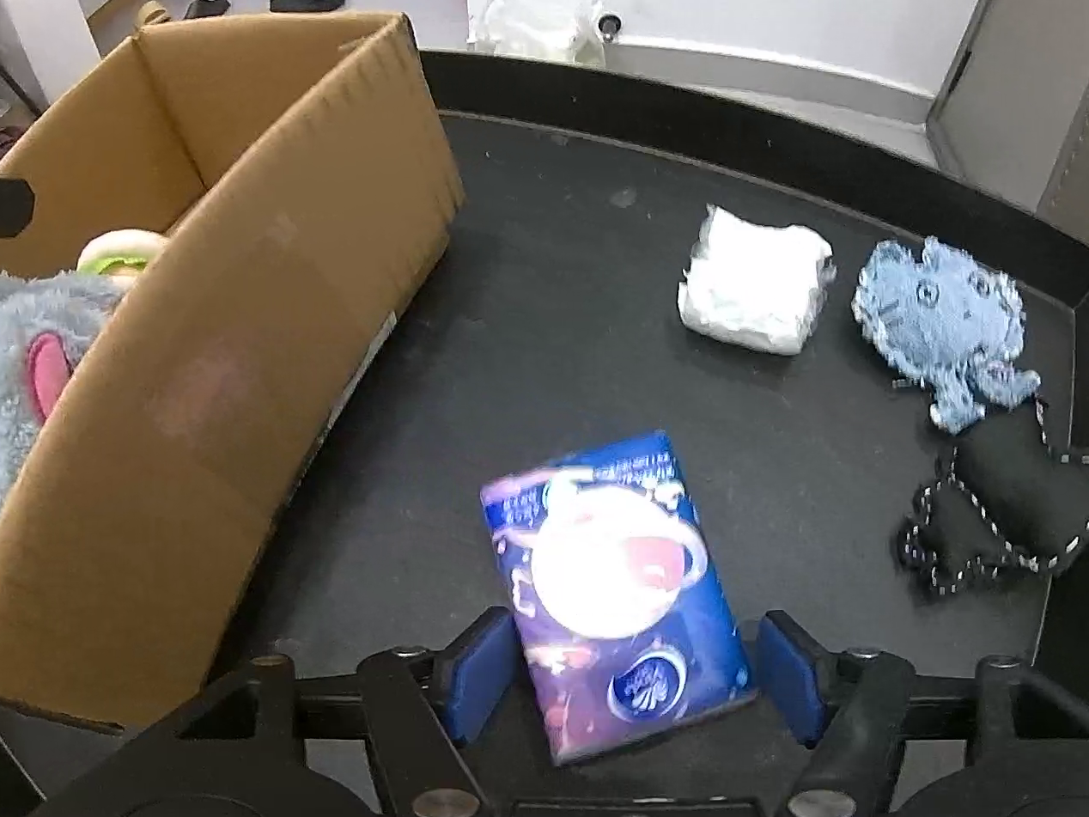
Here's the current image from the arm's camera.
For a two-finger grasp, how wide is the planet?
about 3.4 cm
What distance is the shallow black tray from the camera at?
about 21.6 cm
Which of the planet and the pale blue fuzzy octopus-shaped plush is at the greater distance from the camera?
the pale blue fuzzy octopus-shaped plush
